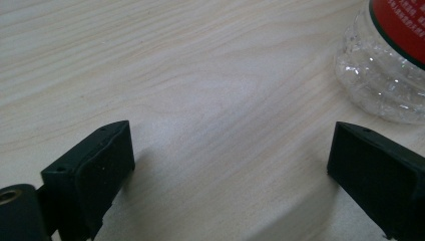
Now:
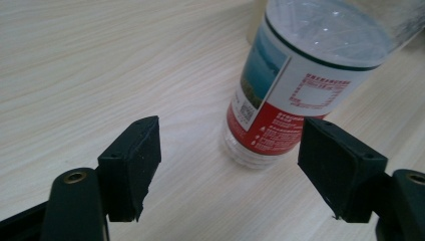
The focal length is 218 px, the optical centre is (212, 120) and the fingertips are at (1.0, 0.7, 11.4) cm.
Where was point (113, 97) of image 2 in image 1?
[154, 10]
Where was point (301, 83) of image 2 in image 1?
out of view
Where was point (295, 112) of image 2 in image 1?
out of view
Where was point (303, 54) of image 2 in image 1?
out of view
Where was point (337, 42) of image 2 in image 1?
out of view
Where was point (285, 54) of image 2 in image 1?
out of view
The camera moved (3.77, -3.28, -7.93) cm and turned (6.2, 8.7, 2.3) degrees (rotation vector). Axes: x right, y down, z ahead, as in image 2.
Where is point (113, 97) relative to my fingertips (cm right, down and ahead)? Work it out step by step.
Same point in image 1: (154, 10)
Lens distortion: small
With the camera's turn undone = (154, 10) rotated by (-6.2, -8.7, -2.3) degrees = (116, 36)
Disparity in y = 36 - 97 = -61 px
Pixels from centre = 36 - 120 = -84 px
Depth = (focal length * move down - pixels from centre * move ahead) / disparity = (218 * (-3.28) - (-84) * (-7.93)) / (-61) = (-715.04 - 666.12) / (-61) = -1381.16 / (-61) = 22.6 cm
Right of the camera = (x - centre x) * depth / focal length = (113 - 212) * 22.6 / 218 = -10.3 cm
Down from the camera = (y - centre y) * depth / focal length = (97 - 120) * 22.6 / 218 = -2.4 cm
From the fingertips = (right, down, depth) - fingertips = (-10.3, -2.4, 22.6) - (1.0, 0.7, 11.4) = (-11.3, -3.1, 11.2) cm
Between the fingers? no
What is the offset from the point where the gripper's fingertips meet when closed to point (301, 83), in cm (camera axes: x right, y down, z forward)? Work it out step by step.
Same point in image 1: out of view, so can't triangulate
Estimated depth ~ 11.2 cm
Right of the camera = (x - centre x) * depth / focal length = (301 - 212) * 11.2 / 218 = 4.6 cm
Down from the camera = (y - centre y) * depth / focal length = (83 - 120) * 11.2 / 218 = -1.9 cm
From the fingertips = (right, down, depth) - fingertips = (4.6, -1.9, 11.2) - (1.0, 0.7, 11.4) = (3.6, -2.6, -0.2) cm
Between the fingers? no
